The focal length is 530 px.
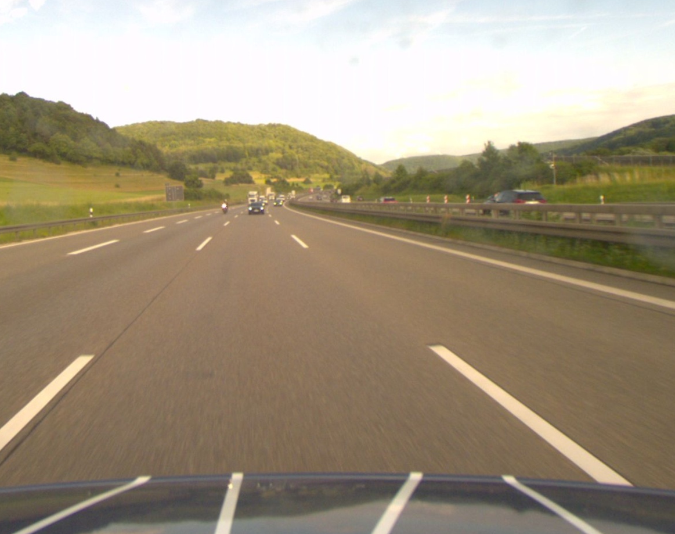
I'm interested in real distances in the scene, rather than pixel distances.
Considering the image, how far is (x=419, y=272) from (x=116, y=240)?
1484 cm

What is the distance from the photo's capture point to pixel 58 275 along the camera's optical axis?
37.7ft

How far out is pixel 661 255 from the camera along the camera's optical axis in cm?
1082

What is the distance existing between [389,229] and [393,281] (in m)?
15.0

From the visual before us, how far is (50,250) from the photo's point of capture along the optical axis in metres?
17.5

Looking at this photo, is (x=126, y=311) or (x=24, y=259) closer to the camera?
(x=126, y=311)

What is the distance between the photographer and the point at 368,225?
29.0 metres

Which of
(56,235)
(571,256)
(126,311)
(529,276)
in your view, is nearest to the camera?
(126,311)

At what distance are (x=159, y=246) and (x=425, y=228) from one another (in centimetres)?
1044

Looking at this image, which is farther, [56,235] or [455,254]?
[56,235]

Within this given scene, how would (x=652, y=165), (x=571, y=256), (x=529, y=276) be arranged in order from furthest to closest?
(x=652, y=165) > (x=571, y=256) > (x=529, y=276)

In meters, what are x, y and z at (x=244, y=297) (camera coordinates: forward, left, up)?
(9.07, 1.68, -0.51)

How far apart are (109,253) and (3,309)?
8896mm

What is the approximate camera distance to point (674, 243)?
33.0 ft

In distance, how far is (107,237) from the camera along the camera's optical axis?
23294 millimetres

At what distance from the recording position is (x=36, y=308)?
26.1 feet

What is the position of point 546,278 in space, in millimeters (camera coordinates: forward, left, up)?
(10857, -3716, -146)

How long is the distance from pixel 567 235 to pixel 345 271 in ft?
16.4

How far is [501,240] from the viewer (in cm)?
1607

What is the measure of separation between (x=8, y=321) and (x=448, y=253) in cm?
1142

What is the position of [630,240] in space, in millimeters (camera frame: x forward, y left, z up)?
(11070, -5253, 561)

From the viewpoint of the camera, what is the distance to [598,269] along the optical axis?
1146 cm

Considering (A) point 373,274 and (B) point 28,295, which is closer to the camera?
(B) point 28,295
